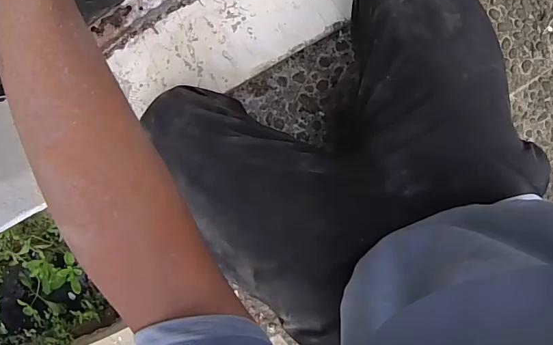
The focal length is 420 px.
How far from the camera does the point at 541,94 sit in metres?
0.797

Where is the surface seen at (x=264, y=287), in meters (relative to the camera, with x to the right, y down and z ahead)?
(-0.020, 0.135, 0.483)

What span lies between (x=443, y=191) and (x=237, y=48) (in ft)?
1.084

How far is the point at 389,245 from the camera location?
0.432 metres

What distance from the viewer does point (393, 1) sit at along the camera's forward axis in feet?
1.408

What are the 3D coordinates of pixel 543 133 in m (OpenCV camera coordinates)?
(0.606, -0.071, 0.819)

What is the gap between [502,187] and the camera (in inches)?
18.42

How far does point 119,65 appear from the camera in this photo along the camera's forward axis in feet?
1.873

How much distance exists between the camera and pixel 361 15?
47.2 centimetres

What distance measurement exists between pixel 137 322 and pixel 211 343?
44mm

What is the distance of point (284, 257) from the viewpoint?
46.6 centimetres

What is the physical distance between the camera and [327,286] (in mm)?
475

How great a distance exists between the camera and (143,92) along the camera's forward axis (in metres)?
0.578

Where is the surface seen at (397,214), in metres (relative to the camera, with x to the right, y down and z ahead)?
(0.135, 0.050, 0.460)
